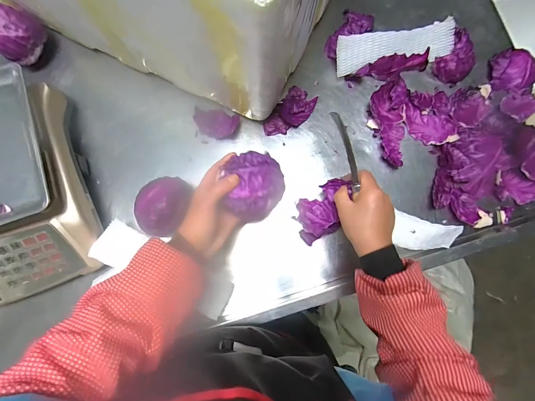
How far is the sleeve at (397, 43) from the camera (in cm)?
51.6
